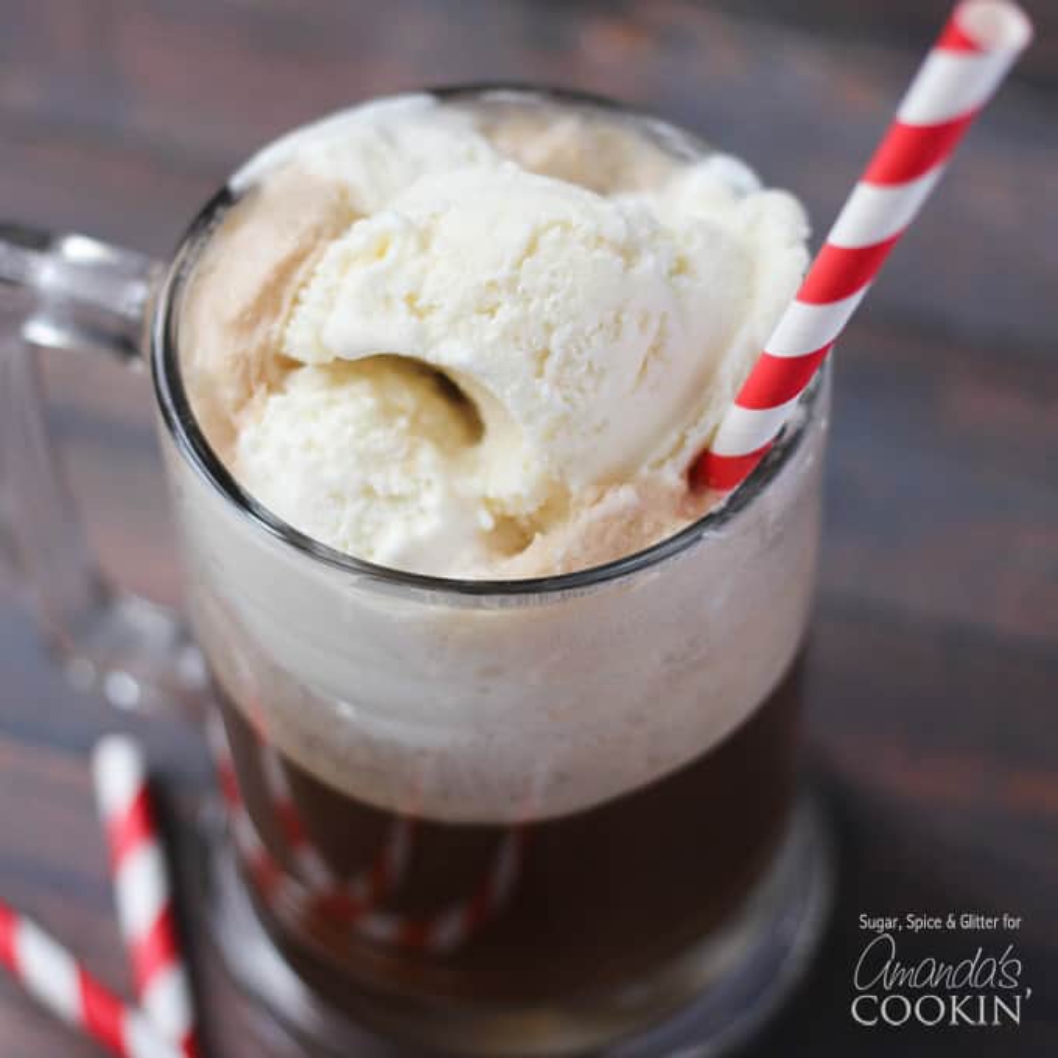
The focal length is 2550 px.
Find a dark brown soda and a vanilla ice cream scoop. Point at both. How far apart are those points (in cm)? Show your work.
Dark brown soda: at (559, 887), depth ≈ 33.2 cm
Vanilla ice cream scoop: at (503, 339), depth ≈ 28.6 cm
Offset across the image ≈ 6.8 cm
Depth offset = 33.2 - 28.6 = 4.6 cm
Straight-line distance = sqrt(offset across the image^2 + depth offset^2) = sqrt(6.8^2 + 4.6^2) = 8.2 cm
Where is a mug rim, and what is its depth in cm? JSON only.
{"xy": [383, 573], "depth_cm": 28.2}
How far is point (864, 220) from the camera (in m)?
0.26
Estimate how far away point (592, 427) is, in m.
0.29
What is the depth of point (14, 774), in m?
0.40
